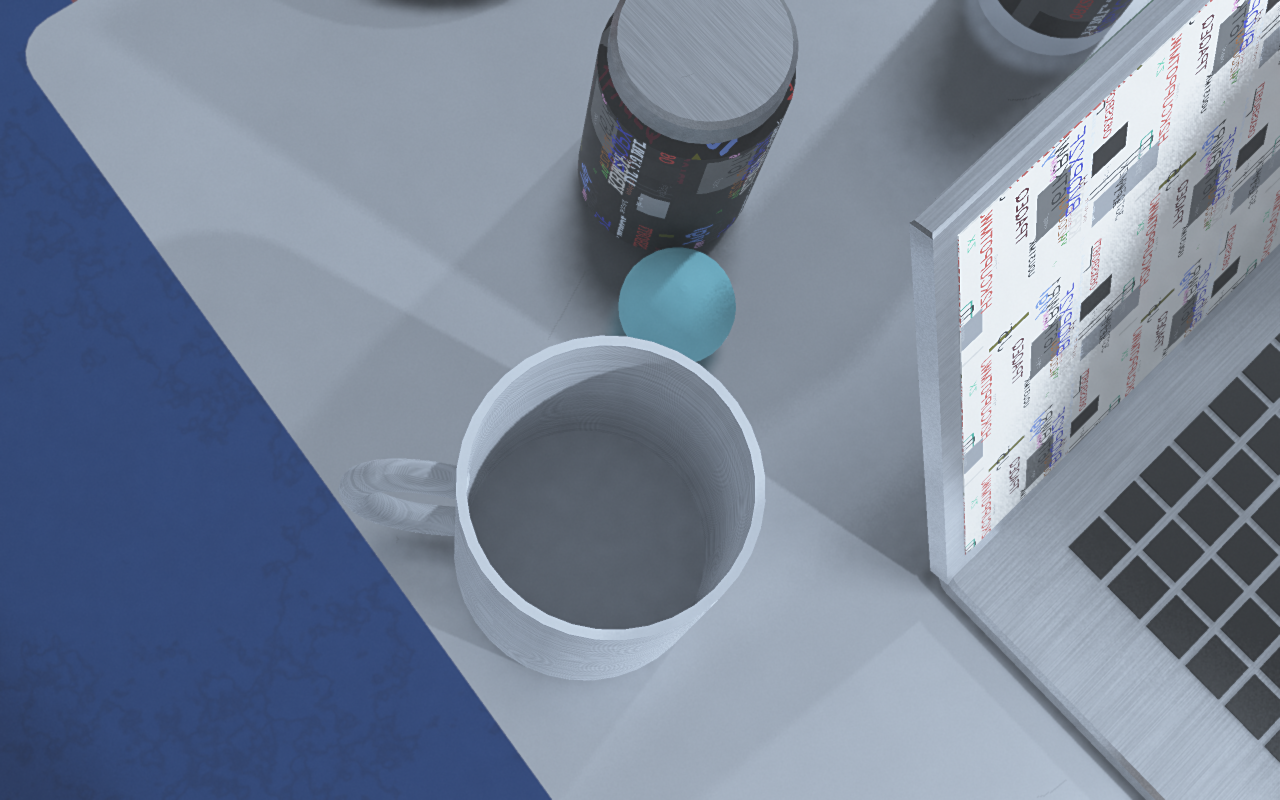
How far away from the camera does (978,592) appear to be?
25.41 inches

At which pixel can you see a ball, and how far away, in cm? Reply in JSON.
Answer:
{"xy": [678, 302], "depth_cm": 63.0}

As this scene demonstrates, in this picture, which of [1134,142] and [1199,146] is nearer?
[1134,142]

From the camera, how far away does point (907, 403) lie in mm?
672

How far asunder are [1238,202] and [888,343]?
0.432ft

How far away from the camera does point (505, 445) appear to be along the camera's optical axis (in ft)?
2.05

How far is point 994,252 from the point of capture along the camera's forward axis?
49.7 cm

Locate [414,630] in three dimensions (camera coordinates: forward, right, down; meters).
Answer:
(1.484, -0.180, 0.184)

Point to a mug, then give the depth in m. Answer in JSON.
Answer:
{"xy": [588, 504], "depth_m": 0.647}

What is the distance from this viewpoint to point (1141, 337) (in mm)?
631

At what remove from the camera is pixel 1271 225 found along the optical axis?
65.9 cm

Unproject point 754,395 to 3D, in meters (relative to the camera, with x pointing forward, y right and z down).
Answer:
(0.667, 0.041, -0.002)

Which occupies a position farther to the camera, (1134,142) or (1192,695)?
(1192,695)

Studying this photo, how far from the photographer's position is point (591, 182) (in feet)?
2.14

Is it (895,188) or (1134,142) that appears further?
(895,188)

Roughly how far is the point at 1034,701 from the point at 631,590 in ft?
0.48

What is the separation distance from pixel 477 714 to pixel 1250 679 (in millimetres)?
907

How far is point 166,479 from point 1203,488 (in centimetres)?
101.5

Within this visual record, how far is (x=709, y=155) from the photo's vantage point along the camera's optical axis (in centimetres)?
58.4
